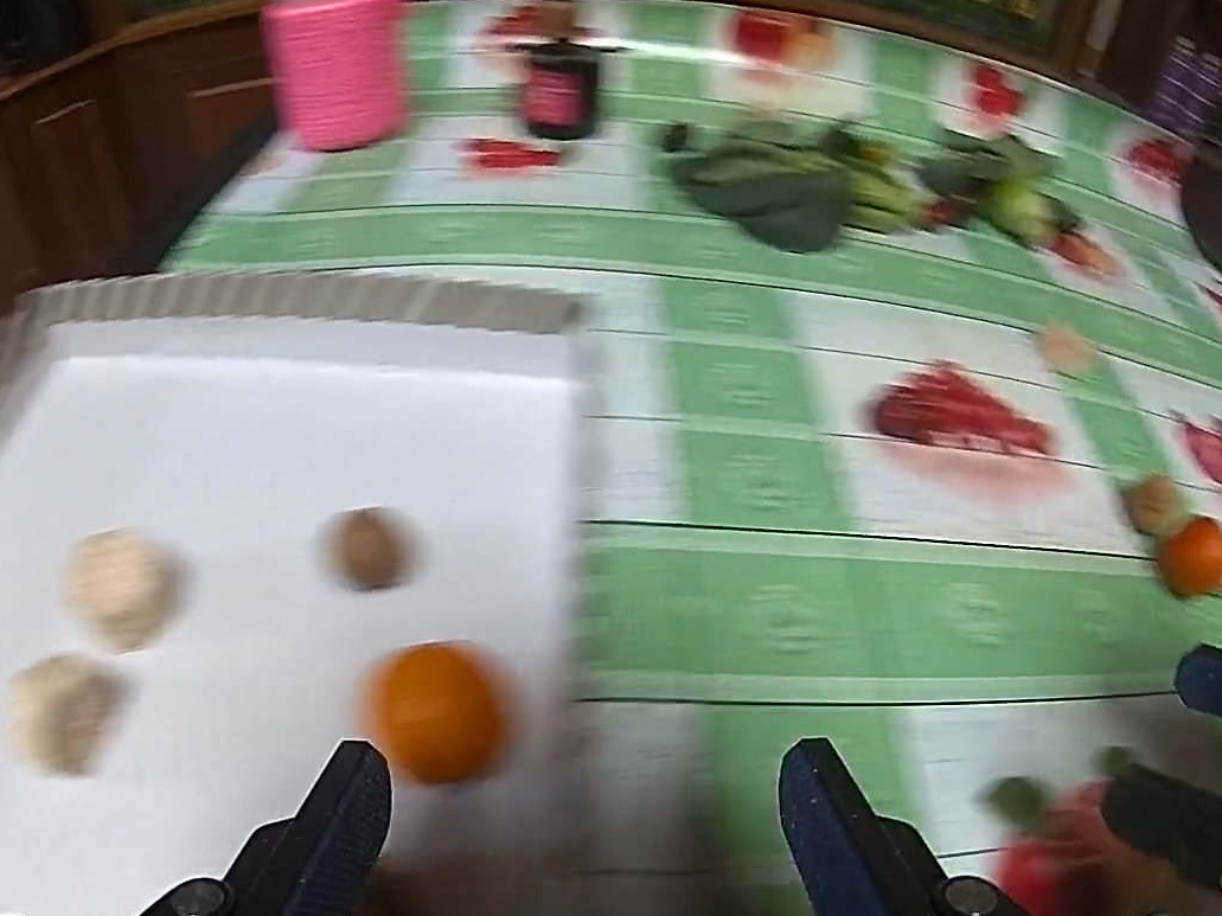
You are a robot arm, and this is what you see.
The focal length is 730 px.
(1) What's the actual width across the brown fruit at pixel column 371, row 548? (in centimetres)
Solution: 2.3 centimetres
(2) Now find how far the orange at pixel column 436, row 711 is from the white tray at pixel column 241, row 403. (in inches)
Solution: 6.0 inches
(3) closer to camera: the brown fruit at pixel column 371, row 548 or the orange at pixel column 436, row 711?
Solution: The orange
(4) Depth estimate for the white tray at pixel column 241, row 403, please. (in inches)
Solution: 9.2 inches
